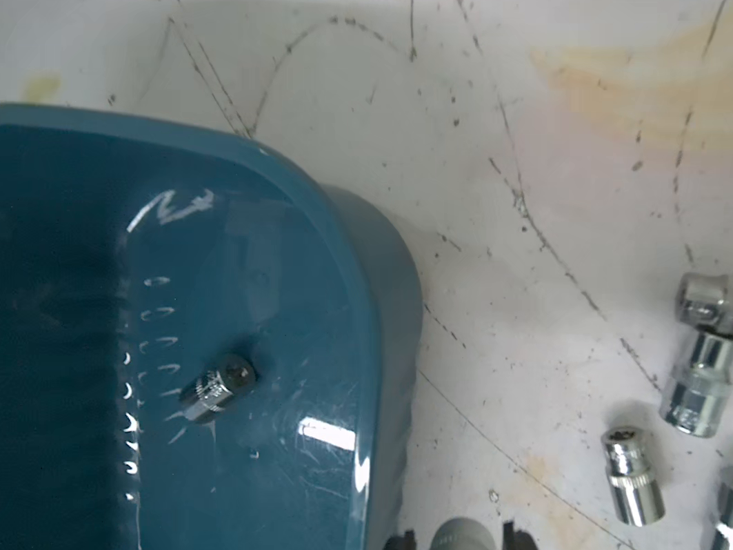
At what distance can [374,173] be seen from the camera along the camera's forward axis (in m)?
0.177

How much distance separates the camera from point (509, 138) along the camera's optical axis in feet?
0.501

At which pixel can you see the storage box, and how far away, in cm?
(380,320), 11.1 cm

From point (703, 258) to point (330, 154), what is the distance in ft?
0.442

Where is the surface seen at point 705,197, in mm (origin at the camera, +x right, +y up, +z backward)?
(105, 23, -128)

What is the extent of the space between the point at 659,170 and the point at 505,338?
0.072 metres

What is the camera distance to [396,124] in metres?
0.171

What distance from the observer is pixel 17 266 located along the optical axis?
0.198 m

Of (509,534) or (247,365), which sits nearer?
(509,534)

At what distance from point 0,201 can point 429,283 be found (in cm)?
14.9

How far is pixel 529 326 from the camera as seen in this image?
0.156m

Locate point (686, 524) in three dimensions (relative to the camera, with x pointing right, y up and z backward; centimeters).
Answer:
(11.0, -8.0, -13.9)

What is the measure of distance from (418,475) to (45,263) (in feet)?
0.541

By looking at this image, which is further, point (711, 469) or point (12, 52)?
point (12, 52)

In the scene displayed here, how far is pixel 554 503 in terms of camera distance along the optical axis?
15.9 cm

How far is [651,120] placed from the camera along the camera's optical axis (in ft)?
0.435

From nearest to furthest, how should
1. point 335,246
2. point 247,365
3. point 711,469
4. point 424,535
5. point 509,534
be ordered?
point 509,534, point 335,246, point 711,469, point 424,535, point 247,365

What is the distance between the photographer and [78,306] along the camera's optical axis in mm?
220
